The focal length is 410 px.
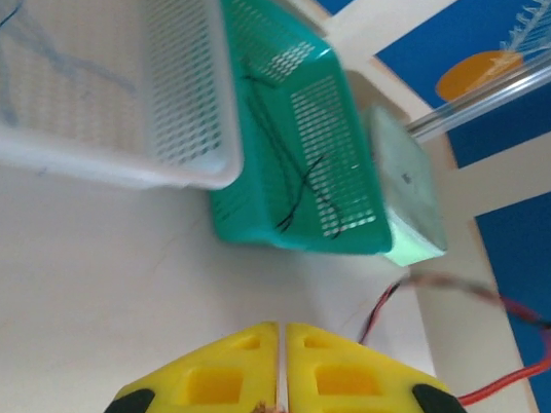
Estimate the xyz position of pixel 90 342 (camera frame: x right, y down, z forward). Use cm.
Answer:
(-14.8, 10.9, 32.6)

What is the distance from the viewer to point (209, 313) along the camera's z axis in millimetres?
418

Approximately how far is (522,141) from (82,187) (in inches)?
31.11

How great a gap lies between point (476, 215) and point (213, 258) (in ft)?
1.969

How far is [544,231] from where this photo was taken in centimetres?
72.4

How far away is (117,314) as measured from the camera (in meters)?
0.349

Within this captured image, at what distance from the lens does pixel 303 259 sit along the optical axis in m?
0.565

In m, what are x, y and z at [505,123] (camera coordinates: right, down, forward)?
(0.470, -0.169, 0.814)

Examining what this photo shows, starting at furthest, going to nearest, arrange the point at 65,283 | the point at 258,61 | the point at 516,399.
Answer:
1. the point at 516,399
2. the point at 258,61
3. the point at 65,283

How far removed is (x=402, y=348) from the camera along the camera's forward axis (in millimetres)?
671

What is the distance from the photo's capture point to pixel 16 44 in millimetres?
360

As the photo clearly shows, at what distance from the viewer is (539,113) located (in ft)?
2.540

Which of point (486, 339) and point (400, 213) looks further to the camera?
point (486, 339)

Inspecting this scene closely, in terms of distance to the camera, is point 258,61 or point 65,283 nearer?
point 65,283

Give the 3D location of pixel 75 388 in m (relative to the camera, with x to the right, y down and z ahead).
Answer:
(-0.150, 0.137, 0.306)

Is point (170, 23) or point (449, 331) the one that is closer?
point (170, 23)

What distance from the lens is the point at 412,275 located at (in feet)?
2.624

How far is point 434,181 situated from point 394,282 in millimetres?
284

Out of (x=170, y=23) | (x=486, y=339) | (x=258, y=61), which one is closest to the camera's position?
(x=170, y=23)

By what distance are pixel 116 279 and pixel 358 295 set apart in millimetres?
391

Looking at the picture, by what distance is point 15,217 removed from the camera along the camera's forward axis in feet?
1.039

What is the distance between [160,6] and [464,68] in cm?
58.6

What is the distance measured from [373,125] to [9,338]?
0.599 meters
